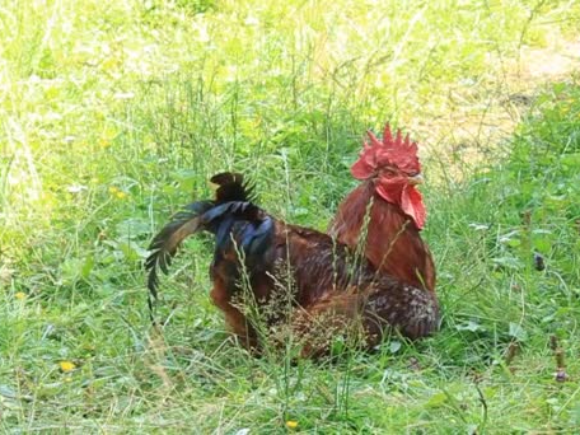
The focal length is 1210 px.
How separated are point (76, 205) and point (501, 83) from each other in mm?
2706

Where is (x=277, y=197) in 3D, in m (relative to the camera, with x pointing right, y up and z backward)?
(-0.05, 0.09, -5.29)

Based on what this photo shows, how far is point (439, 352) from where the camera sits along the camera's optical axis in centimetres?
412

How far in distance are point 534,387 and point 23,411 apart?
156cm

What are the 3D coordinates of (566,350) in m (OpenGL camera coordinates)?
(0.92, -0.44, -3.99)

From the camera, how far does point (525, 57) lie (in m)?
7.40

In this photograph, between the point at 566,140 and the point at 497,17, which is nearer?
the point at 566,140

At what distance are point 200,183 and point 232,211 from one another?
1.28 meters

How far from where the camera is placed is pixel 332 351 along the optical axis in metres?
3.95

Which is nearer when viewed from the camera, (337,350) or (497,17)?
(337,350)

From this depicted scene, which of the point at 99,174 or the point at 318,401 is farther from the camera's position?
the point at 99,174

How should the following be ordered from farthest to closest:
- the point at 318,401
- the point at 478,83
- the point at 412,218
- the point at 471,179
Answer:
the point at 478,83 → the point at 471,179 → the point at 412,218 → the point at 318,401

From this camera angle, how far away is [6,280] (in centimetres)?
484

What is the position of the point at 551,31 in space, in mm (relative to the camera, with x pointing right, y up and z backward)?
(1692, 1207, -7772)

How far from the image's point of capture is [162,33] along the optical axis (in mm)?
7477

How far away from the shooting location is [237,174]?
4.06m

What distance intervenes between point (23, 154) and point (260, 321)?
2377 mm

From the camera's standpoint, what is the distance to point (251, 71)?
669 cm

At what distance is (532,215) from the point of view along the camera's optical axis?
4948 millimetres

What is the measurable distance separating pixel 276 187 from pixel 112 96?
143 centimetres

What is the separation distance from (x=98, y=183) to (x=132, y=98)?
826mm

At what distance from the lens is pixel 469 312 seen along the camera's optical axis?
14.1 feet

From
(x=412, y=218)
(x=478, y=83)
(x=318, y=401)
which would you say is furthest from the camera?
(x=478, y=83)
